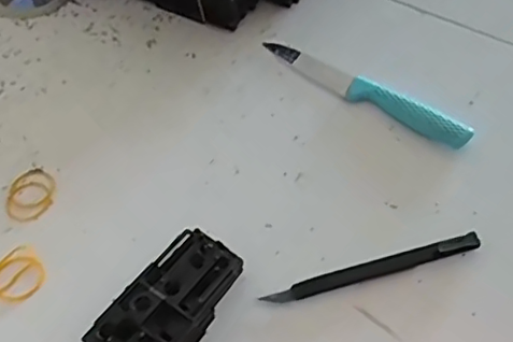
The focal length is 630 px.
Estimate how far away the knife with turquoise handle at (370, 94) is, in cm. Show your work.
Edges: (263, 45), (468, 142)
Actual span ≈ 17.7 cm
Apparent span = sqrt((468 - 263)^2 + (142 - 45)^2) = 227 px
Depth = focal length * actual span / apparent span = 630 * 17.7 / 227 = 49.1 cm
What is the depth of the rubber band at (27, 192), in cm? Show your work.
Edges: (31, 169), (30, 221)
Actual span ≈ 3.6 cm
Apparent span = sqrt((31 - 30)^2 + (221 - 169)^2) = 52 px
Depth = focal length * actual span / apparent span = 630 * 3.6 / 52 = 43.6 cm
